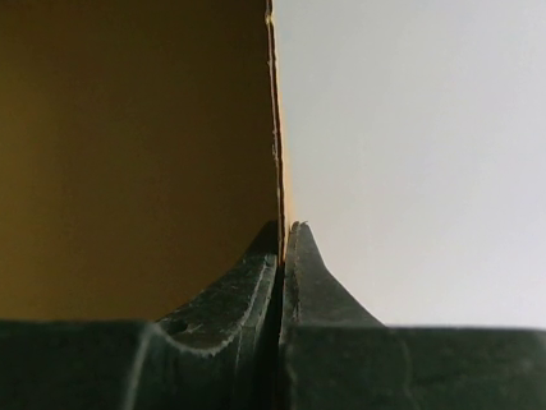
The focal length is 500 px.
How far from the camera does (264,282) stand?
0.324 feet

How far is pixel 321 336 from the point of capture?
35 mm

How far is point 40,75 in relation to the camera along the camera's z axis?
20.7 centimetres

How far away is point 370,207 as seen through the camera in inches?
26.97

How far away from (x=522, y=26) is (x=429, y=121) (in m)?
0.154

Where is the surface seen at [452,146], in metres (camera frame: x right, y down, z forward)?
(0.229, -0.075, 0.627)

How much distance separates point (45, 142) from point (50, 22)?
0.164 feet

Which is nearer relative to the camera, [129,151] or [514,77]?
[129,151]

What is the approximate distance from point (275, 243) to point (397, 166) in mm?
555

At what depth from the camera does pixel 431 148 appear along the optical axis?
2.080ft

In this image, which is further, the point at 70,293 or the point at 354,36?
the point at 354,36

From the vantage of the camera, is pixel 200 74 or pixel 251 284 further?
pixel 200 74

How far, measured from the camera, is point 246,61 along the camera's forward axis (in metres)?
0.192

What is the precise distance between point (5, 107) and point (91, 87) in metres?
0.038

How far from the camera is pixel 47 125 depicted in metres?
0.205

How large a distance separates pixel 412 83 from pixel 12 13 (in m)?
0.490

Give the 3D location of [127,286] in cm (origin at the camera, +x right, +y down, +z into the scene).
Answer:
(-5.5, 3.1, 19.7)

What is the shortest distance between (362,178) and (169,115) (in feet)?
1.635

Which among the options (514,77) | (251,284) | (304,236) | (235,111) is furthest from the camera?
(514,77)

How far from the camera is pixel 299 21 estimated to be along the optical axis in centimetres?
59.1

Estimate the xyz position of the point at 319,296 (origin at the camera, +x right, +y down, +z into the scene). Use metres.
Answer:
(0.008, 0.016, 0.090)

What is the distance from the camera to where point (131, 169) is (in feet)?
0.652

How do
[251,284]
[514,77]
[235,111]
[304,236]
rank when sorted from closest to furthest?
[251,284], [304,236], [235,111], [514,77]
